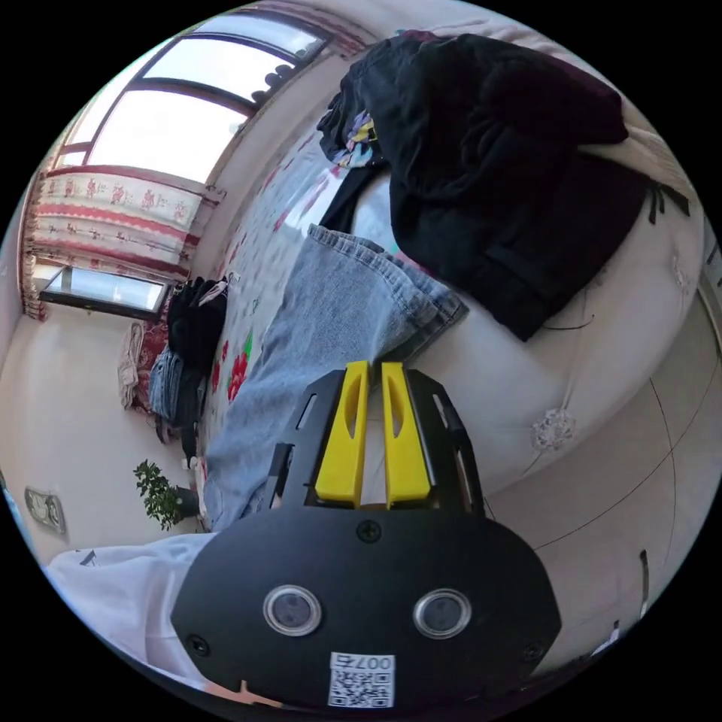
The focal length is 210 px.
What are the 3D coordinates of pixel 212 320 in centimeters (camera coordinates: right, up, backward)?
(-61.5, 19.3, -72.4)

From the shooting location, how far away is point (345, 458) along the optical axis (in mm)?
69

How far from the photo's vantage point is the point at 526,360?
116 mm

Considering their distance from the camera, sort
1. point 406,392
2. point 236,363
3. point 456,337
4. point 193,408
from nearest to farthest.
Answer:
point 406,392, point 456,337, point 236,363, point 193,408

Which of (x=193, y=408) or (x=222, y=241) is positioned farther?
(x=222, y=241)

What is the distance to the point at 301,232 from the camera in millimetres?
377

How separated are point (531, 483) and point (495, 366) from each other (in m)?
0.086

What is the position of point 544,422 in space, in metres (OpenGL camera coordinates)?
(0.118, -0.036, -0.103)

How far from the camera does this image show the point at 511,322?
11.7 centimetres

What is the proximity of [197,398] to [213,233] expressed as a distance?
1.327m

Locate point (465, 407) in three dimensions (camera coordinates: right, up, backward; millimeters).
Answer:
(75, -29, -141)

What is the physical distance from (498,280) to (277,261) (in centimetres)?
47.1

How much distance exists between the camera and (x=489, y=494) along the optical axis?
0.117m

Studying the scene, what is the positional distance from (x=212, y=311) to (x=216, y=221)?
3.757 feet

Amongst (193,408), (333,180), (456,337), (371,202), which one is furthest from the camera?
(193,408)

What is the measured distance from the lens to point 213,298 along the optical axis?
2.444 feet

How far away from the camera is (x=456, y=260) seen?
0.444ft

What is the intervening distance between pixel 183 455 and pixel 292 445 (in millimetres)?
2013

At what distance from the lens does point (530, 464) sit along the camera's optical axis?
0.104 metres

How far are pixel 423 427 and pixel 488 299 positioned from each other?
105 mm

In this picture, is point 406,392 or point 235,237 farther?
point 235,237

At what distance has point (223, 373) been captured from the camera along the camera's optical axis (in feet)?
2.053

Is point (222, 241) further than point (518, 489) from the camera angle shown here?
Yes
